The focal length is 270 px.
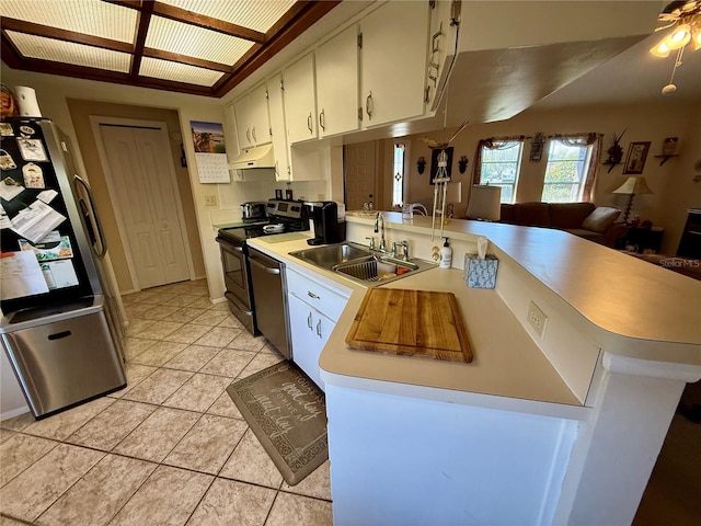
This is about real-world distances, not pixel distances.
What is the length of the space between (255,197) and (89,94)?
66.4 inches

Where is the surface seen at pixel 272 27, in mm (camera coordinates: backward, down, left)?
(-1714, -1493, 498)

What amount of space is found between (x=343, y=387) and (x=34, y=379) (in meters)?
2.11

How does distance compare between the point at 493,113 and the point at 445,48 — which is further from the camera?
the point at 493,113

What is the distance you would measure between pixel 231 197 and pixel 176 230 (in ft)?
4.06

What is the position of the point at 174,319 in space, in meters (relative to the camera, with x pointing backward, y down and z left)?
(-2.92, 0.61, 1.90)

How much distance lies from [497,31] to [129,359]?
120 inches

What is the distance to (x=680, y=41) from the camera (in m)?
2.00

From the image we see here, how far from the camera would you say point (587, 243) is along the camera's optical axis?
1135 millimetres

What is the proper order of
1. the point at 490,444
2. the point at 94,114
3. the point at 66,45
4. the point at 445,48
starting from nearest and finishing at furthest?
the point at 490,444, the point at 445,48, the point at 66,45, the point at 94,114

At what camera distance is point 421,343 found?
835mm

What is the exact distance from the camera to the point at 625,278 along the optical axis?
721mm

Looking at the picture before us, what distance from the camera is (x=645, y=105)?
445 centimetres

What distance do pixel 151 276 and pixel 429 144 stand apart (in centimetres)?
403

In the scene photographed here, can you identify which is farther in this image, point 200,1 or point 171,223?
point 171,223

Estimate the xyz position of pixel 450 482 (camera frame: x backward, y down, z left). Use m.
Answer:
(-0.77, 0.63, -0.29)

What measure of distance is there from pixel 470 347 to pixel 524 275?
12.5 inches

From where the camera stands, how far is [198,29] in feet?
5.60

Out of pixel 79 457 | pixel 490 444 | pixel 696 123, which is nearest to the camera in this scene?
pixel 490 444

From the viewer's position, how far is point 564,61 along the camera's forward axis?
80 cm

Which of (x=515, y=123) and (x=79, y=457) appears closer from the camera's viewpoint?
(x=79, y=457)

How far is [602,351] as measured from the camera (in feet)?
1.75

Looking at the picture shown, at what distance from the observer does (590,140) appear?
15.5 ft
